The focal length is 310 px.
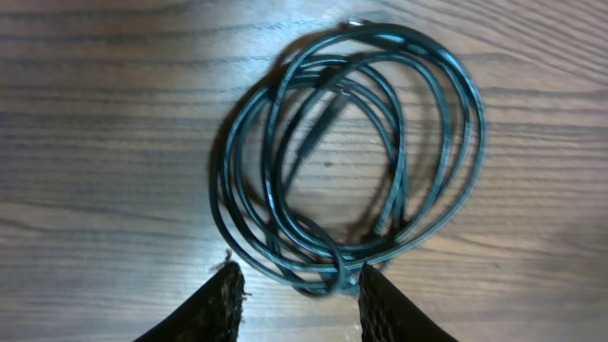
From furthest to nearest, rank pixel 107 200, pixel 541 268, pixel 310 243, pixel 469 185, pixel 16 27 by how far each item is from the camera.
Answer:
1. pixel 541 268
2. pixel 469 185
3. pixel 310 243
4. pixel 107 200
5. pixel 16 27

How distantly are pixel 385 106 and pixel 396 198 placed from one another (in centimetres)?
5.8

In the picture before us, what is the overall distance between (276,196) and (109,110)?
0.088m

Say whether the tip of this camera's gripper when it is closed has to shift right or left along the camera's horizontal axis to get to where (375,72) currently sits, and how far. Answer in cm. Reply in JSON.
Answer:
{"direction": "right", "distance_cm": 3.7}

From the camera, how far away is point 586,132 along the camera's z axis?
0.217m

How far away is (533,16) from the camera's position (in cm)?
17.2

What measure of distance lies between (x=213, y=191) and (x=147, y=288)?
0.070m

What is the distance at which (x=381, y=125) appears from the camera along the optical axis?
17.2cm

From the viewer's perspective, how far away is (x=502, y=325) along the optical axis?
27.9 cm

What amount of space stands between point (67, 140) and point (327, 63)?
12.3 centimetres

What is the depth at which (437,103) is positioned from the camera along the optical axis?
0.176m

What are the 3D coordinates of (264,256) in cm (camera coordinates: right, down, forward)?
(-2.4, 5.1, 18.4)

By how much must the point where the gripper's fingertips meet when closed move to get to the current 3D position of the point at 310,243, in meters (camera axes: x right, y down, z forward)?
(0.004, 0.008, 0.085)

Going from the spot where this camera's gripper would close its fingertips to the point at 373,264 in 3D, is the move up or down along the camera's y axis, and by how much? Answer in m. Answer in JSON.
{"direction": "down", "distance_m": 0.029}

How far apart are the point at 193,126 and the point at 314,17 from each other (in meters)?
0.076

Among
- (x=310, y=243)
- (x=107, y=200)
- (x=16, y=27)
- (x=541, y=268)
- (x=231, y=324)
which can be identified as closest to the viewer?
(x=231, y=324)

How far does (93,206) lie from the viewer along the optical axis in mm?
147

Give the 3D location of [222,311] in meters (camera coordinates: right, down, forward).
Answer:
(-0.019, 0.033, 0.073)

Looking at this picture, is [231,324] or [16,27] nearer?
[231,324]

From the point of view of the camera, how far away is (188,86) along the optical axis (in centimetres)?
13.9

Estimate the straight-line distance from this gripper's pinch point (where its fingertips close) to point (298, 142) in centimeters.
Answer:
8.3

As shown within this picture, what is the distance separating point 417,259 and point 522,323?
16.4 centimetres

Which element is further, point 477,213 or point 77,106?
point 477,213

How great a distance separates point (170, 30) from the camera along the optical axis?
13.0 cm

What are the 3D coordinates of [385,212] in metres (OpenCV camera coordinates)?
(0.049, 0.025, 0.190)

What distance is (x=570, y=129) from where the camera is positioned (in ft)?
0.695

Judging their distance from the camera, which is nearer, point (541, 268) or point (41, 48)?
point (41, 48)
